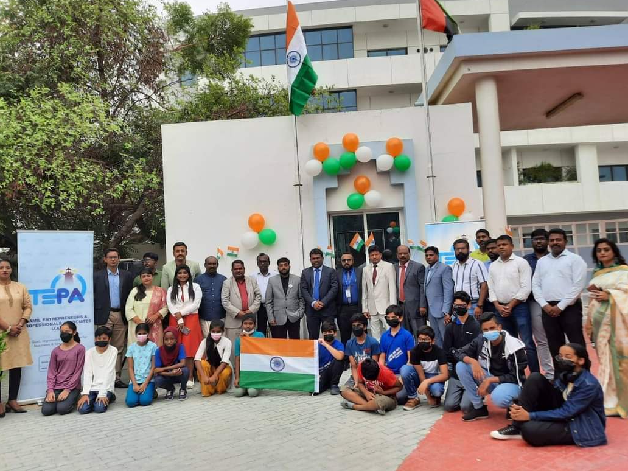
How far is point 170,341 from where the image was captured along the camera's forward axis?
669 centimetres

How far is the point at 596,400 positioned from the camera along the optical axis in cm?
418

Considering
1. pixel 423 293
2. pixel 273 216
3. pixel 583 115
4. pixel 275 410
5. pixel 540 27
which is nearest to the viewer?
pixel 275 410

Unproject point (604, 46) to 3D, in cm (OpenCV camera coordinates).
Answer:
(501, -326, 916)

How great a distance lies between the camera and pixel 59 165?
474 inches

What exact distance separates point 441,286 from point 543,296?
144 cm

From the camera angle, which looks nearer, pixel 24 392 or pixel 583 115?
pixel 24 392

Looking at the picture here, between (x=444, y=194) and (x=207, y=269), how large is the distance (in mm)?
4470

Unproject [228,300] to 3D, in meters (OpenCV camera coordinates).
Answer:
(-1.20, 0.91, 7.48)

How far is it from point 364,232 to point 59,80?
9668 mm

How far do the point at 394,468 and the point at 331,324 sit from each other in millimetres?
2490

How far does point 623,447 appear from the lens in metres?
4.18

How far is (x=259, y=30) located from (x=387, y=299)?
2215 cm

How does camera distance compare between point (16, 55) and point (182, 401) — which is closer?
point (182, 401)

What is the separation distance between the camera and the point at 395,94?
2683cm

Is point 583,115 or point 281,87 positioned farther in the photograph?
point 281,87

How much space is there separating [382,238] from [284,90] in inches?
413

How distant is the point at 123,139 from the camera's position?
14.7 m

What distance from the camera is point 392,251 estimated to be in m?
9.68

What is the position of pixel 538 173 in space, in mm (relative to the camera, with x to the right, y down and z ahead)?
(11439, -3151, 27112)

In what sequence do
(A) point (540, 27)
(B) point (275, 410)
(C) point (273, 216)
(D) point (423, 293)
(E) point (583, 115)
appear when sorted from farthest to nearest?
(A) point (540, 27) > (E) point (583, 115) > (C) point (273, 216) > (D) point (423, 293) > (B) point (275, 410)

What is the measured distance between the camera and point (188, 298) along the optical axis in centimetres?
735

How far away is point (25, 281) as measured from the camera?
707cm
